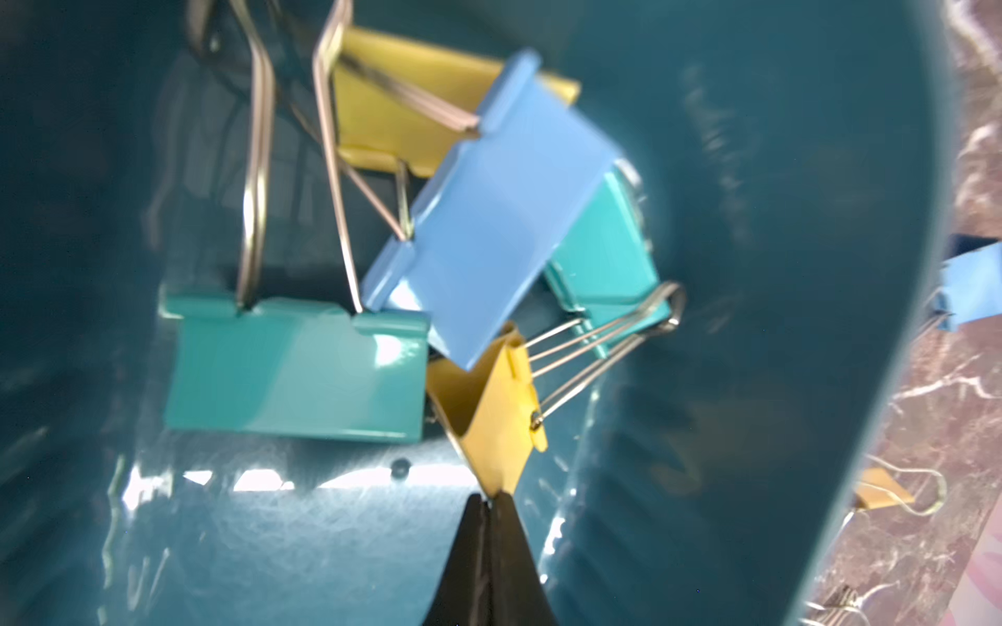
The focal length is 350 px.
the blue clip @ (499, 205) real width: 2.9 centimeters
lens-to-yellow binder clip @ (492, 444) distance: 9.1 centimeters
